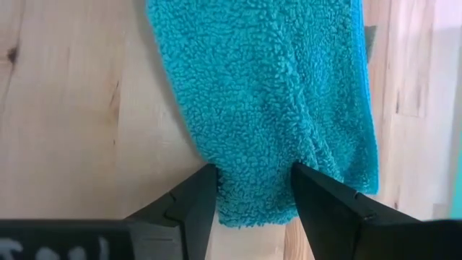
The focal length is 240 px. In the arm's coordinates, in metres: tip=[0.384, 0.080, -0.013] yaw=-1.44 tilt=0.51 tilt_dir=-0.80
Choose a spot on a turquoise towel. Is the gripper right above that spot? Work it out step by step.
Turquoise towel: pixel (265, 61)
Spot straight below the gripper: (254, 171)
Gap right in the image ≈ 0.001 m
Gap up in the image ≈ 0.049 m
Image right, in the arm's axes = (cos(yaw), sin(yaw)) = (cos(-1.44), sin(-1.44)) = (0.130, -0.991)
Image up, in the arm's axes = (-sin(yaw), cos(yaw)) = (0.991, 0.130)
Move = gap right × image right + gap up × image up = 0.001 × (0.130, -0.991) + 0.049 × (0.991, 0.130) = (0.049, 0.005) m
Target = tip + move = (0.384, 0.080) + (0.049, 0.005) = (0.433, 0.085) m
Distance to move = √(0.049² + 0.005²) = 0.049 m
Lined up (within 0.02 m)? 0.049 ≥ 0.02, so no
